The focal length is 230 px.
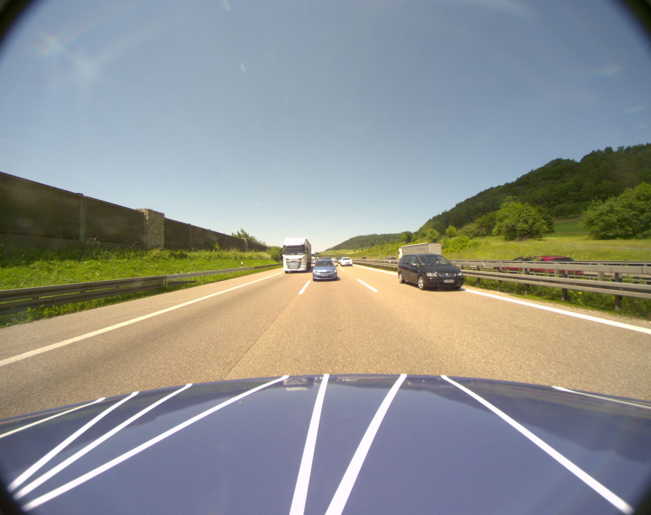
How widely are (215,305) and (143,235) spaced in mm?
15631

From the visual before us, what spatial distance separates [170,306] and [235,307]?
9.16ft

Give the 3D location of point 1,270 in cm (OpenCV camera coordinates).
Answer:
(-1306, 42, 919)

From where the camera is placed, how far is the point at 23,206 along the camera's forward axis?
11.2 meters

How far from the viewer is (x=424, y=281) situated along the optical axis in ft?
32.6

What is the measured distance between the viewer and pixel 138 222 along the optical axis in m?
18.5

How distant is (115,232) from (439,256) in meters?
41.5

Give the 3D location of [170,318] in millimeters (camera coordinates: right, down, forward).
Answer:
(-4686, 1752, 6852)

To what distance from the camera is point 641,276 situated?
524 centimetres

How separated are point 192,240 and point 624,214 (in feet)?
239

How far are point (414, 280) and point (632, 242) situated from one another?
171 feet

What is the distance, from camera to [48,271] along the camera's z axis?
10.4 m

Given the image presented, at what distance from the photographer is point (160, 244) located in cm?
2069

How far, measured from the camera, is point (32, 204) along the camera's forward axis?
11.5 metres

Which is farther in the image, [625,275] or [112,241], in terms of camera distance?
[112,241]

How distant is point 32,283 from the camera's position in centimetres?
925

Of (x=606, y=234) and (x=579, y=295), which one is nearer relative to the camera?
(x=579, y=295)

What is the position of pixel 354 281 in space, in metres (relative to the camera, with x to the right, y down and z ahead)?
(1.85, 1.45, 15.41)

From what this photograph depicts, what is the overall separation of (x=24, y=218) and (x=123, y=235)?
5.90 metres

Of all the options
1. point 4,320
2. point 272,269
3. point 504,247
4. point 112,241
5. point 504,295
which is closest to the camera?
point 4,320

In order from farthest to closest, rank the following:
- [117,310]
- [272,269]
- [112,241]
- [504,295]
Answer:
[272,269]
[112,241]
[504,295]
[117,310]

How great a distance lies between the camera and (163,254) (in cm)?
1925

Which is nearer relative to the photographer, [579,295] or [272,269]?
[579,295]
